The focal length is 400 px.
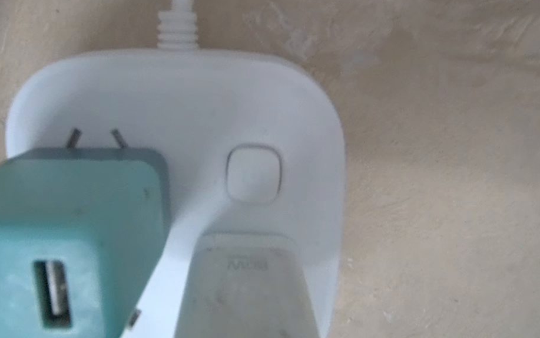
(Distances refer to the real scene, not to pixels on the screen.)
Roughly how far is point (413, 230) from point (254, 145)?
2.91 inches

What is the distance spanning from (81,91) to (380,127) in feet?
0.312

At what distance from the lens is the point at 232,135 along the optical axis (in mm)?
110

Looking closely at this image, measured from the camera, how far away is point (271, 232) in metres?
0.117

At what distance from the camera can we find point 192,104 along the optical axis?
107 millimetres

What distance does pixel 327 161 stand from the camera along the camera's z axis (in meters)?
0.117

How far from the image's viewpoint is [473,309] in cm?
16.1

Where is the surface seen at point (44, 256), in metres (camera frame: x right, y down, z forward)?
(-0.040, 0.014, 0.068)

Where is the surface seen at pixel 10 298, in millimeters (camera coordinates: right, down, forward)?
(-47, 21, 69)

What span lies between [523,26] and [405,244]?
0.078 metres

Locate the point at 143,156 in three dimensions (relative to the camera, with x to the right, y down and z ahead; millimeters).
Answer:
(-34, -3, 105)

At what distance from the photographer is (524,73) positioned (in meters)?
0.134

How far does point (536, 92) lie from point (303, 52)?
3.05 inches

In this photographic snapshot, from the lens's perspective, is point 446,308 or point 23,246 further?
point 446,308

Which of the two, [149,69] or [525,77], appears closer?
[149,69]

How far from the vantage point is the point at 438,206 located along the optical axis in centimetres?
14.8

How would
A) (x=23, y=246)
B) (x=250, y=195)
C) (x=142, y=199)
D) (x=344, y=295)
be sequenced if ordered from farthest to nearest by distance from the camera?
(x=344, y=295) > (x=250, y=195) > (x=142, y=199) > (x=23, y=246)

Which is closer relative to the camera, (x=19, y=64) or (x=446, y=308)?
(x=19, y=64)

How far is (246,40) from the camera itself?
12.9 centimetres

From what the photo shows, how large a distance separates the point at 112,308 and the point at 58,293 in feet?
0.033

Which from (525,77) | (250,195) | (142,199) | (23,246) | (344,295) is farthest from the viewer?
(344,295)

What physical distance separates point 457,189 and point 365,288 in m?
0.048

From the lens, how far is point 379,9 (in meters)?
0.127
